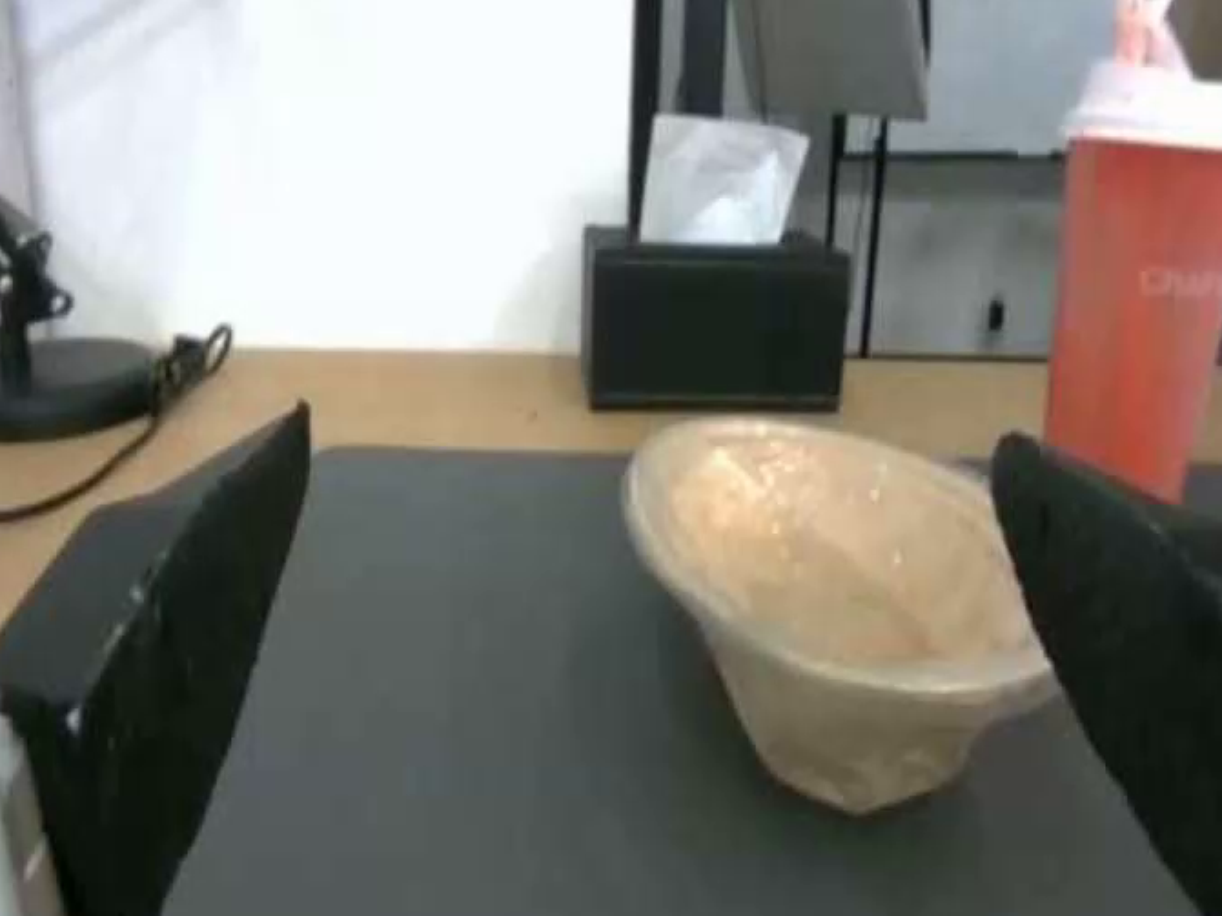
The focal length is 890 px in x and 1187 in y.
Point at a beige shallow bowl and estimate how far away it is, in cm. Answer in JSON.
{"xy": [847, 609], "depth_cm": 37.9}
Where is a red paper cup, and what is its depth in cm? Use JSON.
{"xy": [1159, 281], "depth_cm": 37.7}
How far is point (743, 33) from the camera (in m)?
1.944
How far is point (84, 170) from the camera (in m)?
0.776
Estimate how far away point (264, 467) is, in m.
0.114
